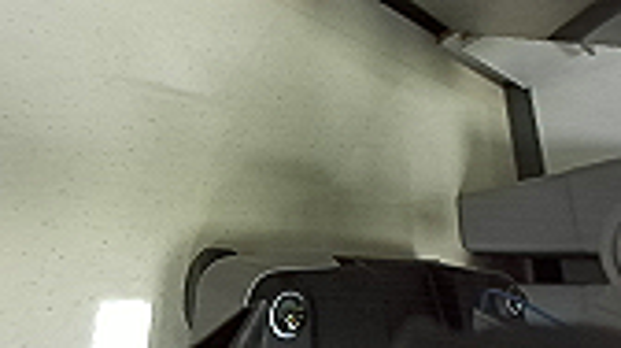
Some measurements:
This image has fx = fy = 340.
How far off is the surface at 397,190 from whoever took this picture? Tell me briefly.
103.7 cm.
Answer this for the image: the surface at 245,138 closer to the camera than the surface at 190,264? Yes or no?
no
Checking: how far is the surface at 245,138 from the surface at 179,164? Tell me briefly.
Somewhere around 16.4 cm.
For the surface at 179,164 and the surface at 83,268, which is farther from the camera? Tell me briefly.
That's the surface at 179,164.
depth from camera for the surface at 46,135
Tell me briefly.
That's 58.1 cm.
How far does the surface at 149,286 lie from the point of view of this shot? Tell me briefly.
61.3 cm from the camera.
